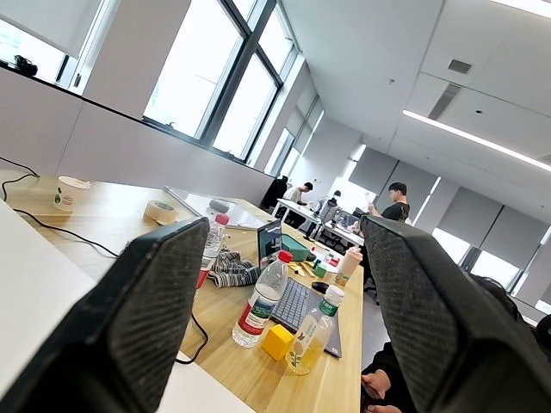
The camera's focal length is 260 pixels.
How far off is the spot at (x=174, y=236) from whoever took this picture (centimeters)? 8cm.
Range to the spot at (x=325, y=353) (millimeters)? 703mm.
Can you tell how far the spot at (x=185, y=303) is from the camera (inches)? 3in.
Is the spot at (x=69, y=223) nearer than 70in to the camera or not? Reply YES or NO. YES.
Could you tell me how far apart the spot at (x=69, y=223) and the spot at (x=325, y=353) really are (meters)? 0.77m.
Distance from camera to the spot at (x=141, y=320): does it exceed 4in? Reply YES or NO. NO.
